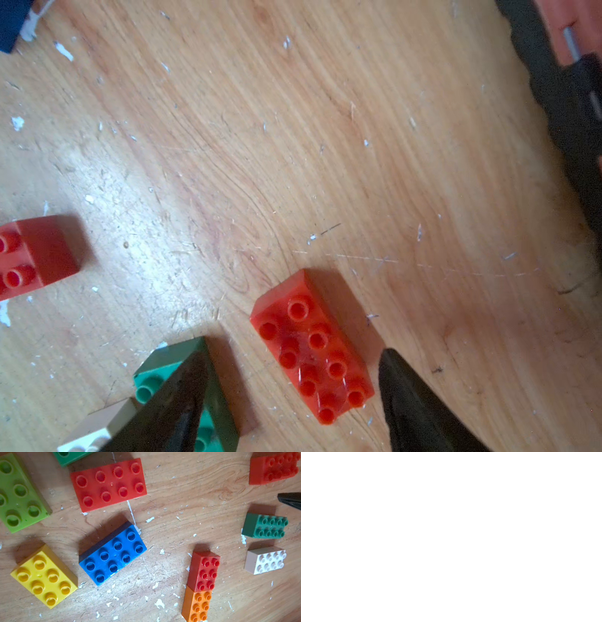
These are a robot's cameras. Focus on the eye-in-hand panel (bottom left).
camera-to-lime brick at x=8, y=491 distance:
0.124 meters
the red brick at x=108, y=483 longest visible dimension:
0.063 meters
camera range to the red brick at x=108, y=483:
0.147 meters
